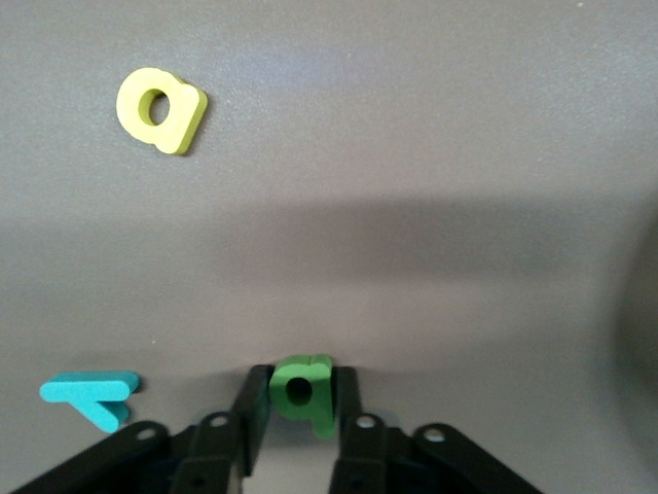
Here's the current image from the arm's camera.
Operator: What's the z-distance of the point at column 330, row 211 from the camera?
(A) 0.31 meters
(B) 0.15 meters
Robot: B
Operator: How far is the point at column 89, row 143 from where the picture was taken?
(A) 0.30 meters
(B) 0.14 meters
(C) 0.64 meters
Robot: B
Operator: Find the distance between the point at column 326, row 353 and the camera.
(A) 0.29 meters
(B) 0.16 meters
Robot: B
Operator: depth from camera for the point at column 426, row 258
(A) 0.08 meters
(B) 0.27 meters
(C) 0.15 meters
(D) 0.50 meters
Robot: C
